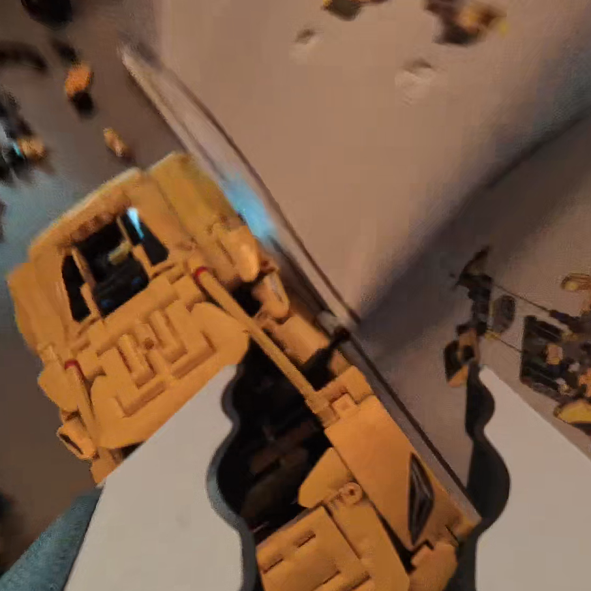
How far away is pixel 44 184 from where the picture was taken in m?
0.400

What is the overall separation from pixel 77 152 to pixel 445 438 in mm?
315

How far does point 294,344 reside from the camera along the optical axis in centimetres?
22.6

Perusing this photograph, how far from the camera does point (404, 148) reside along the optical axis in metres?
0.225

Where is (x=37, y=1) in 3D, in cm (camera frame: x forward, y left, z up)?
(46.0, 17.4, 19.4)

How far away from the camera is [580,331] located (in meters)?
0.216

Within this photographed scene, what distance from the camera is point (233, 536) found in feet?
0.253

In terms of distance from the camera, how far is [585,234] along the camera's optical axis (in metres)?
0.231

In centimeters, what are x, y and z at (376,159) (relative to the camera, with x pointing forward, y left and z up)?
(23.1, -3.5, 5.2)

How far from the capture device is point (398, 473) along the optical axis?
7.00 inches

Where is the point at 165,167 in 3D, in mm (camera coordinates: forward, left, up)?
(294, 61, 58)

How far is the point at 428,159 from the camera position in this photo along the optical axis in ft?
0.726

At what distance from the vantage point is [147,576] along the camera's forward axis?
71mm
